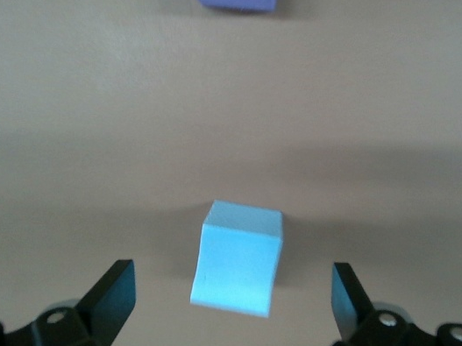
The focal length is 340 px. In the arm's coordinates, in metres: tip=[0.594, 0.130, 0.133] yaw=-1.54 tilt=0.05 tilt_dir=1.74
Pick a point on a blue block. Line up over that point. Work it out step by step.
Blue block: at (242, 235)
Going straight down, the gripper lands at: (252, 195)
Gap right in the image ≈ -0.004 m
Gap up in the image ≈ -0.014 m
Image right, in the arm's axes = (cos(yaw), sin(yaw)) = (cos(-1.54), sin(-1.54)) = (0.031, -1.000)
Image up, in the arm's axes = (-sin(yaw), cos(yaw)) = (1.000, 0.031)
Move = gap right × image right + gap up × image up = -0.004 × (0.031, -1.000) + (-0.014) × (1.000, 0.031) = (-0.014, 0.004) m
New position = tip + move = (0.594, 0.130) + (-0.014, 0.004) = (0.580, 0.134) m
Distance to move = √((-0.014)² + 0.004²) = 0.015 m
Lined up already (within 0.02 m)? 0.015 < 0.02, so yes
